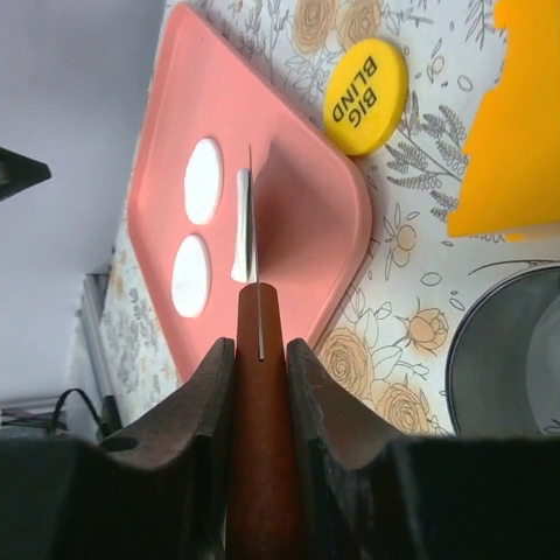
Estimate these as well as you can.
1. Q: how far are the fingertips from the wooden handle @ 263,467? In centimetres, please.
5.5 centimetres
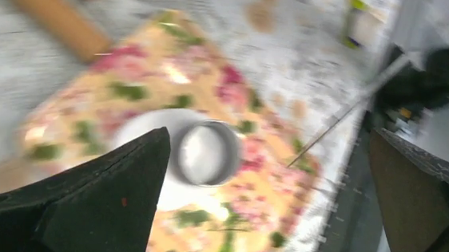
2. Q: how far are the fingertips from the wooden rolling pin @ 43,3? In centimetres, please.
27.7 centimetres
